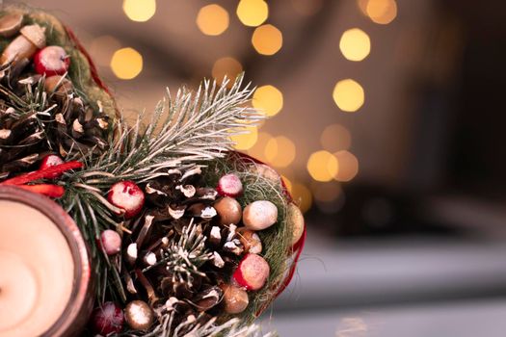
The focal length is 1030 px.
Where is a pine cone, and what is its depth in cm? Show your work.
Pixel: (179, 249)
Endpoints: (179, 170), (181, 321)
Size in pixels = sqrt((181 - 179)^2 + (321 - 170)^2) = 151 px
Real size: about 6.2 cm
Depth = focal length * real size / size in pixels = 1030 * 6.2 / 151 = 42.3 cm
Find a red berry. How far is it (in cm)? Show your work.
Pixel: (126, 197)
Endpoints: (114, 184), (140, 211)
Size in pixels = sqrt((140 - 114)^2 + (211 - 184)^2) = 37 px
Real size: about 1.5 cm
Depth = focal length * real size / size in pixels = 1030 * 1.5 / 37 = 41.8 cm
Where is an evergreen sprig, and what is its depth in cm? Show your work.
Pixel: (154, 158)
Endpoints: (79, 225), (241, 77)
Size in pixels = sqrt((241 - 79)^2 + (225 - 77)^2) = 219 px
Real size: about 9.4 cm
Depth = focal length * real size / size in pixels = 1030 * 9.4 / 219 = 44.2 cm
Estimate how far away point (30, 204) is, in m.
0.38
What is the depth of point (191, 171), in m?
0.43
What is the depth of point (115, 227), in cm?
41.6
